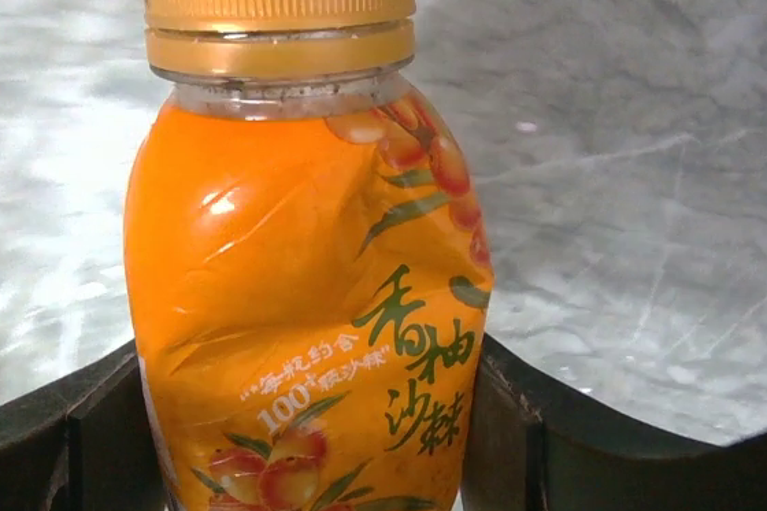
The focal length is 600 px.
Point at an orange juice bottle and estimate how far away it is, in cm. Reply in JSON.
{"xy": [306, 256], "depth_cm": 8.2}
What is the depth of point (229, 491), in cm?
9.5
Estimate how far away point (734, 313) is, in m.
0.19
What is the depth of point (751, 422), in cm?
20.3
